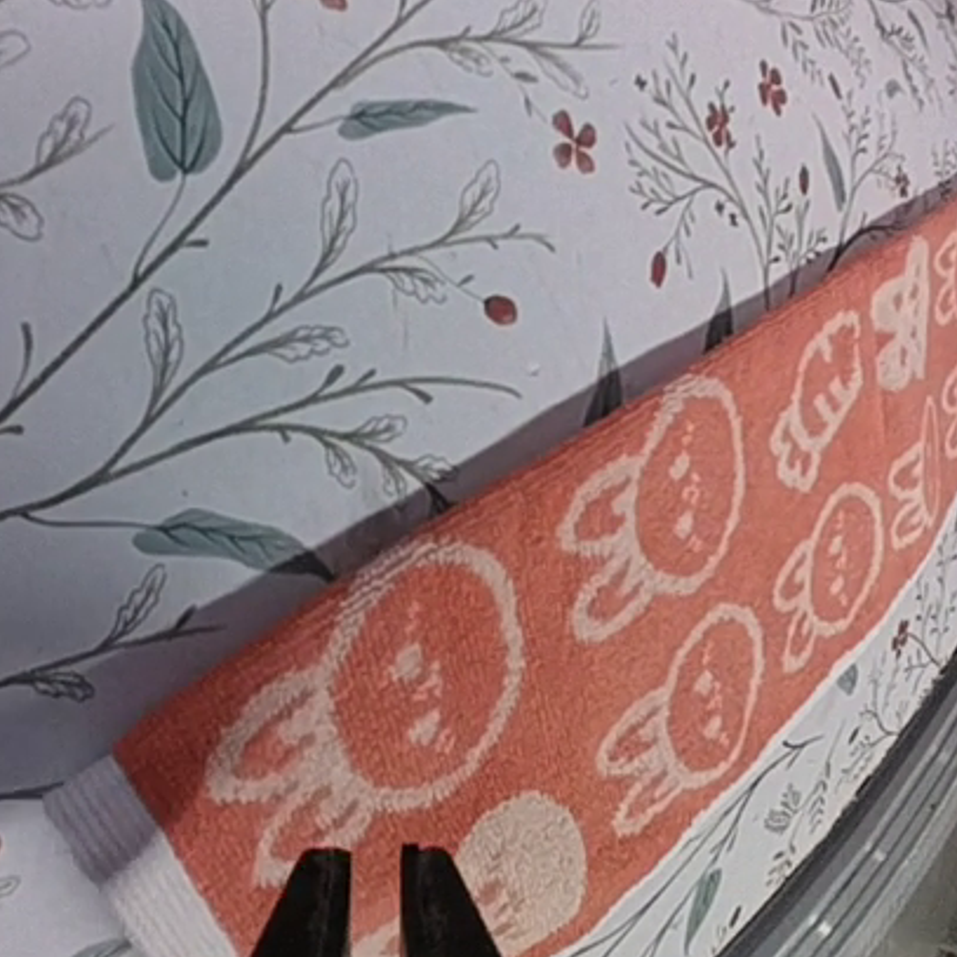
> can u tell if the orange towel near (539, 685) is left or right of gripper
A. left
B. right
B. right
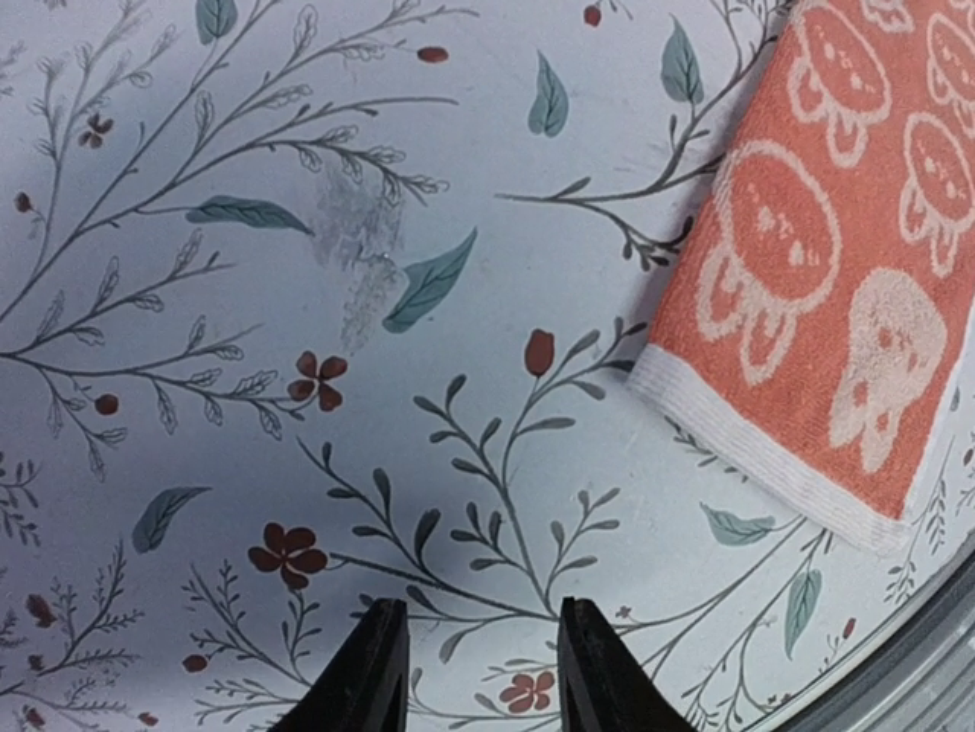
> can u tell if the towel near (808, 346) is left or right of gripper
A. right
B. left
A. right
